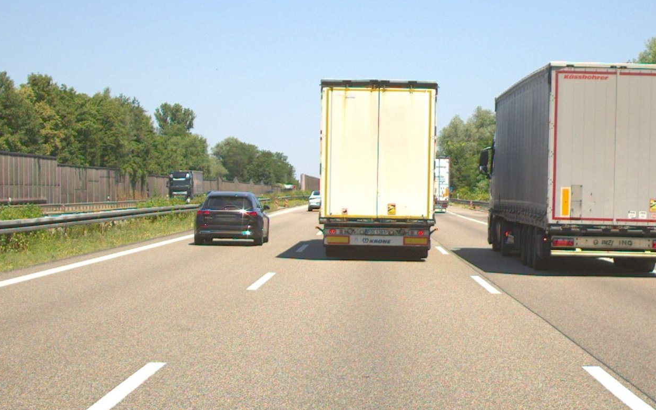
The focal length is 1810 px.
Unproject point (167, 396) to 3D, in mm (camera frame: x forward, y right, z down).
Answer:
(13459, -1194, 1414)

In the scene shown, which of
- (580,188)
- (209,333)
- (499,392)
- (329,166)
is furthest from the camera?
(329,166)

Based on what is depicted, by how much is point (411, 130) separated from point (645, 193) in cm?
749

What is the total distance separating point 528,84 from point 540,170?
161 inches

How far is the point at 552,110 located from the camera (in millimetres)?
35956

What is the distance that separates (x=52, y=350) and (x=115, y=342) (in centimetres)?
106

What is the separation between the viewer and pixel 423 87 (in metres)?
38.8

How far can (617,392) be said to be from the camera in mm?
13704

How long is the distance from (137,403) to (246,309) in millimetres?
9993

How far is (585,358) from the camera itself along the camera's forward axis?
16.5 m

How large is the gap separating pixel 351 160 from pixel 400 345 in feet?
69.5

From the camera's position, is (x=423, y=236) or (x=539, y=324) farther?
(x=423, y=236)

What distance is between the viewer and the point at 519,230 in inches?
1741

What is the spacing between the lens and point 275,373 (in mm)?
15052

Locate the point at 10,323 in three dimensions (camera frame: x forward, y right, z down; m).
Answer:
(20.18, -3.52, 1.30)

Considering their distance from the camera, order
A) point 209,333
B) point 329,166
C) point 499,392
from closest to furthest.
point 499,392 → point 209,333 → point 329,166

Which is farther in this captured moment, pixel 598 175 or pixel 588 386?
pixel 598 175

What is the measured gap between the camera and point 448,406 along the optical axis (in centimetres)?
1285

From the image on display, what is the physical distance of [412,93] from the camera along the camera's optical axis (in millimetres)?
38783

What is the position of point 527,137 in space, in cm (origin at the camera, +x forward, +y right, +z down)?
(4171, 462, -156)

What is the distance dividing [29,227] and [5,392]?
28.3 metres

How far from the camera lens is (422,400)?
43.3ft

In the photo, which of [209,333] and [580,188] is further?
[580,188]
